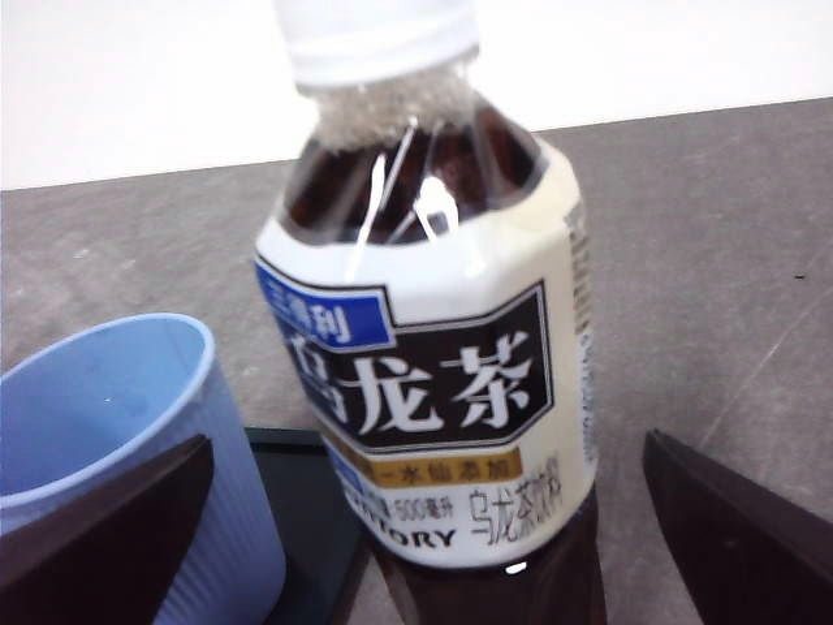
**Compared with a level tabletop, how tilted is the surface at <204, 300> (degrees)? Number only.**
0

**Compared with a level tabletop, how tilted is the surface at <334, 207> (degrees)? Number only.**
33

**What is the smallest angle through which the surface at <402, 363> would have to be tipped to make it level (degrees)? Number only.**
87

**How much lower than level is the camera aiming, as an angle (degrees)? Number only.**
34

